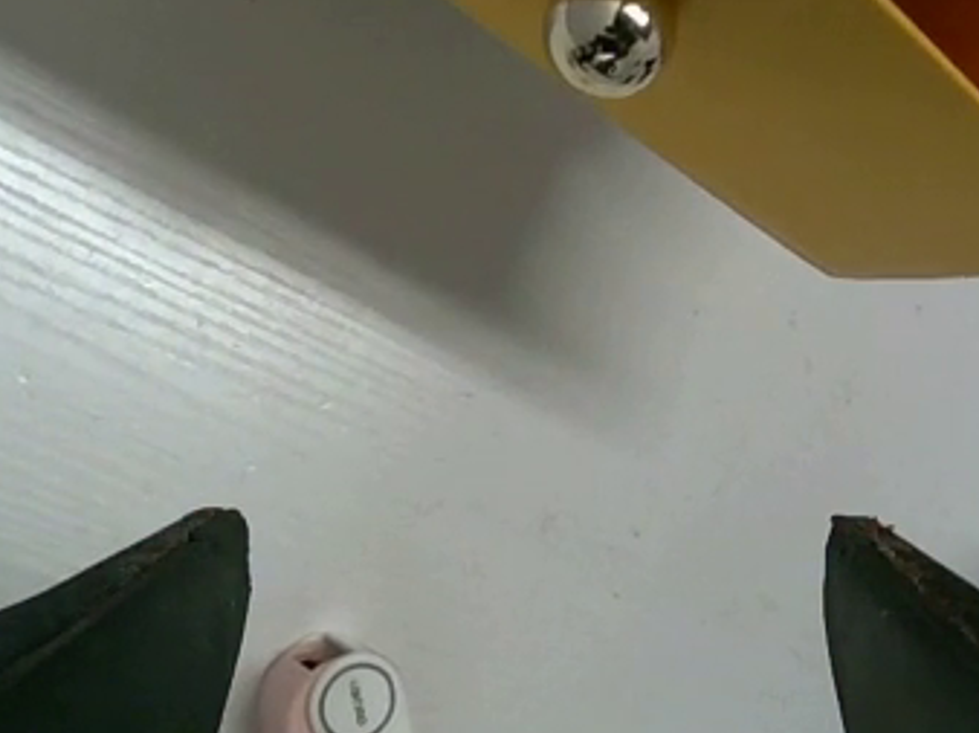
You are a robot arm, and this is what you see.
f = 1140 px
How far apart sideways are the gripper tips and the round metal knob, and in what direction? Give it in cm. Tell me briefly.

Estimate: 1.1 cm to the right.

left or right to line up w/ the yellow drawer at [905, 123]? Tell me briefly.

The yellow drawer? right.

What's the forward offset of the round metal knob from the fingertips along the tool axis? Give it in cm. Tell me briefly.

Still 8.8 cm.

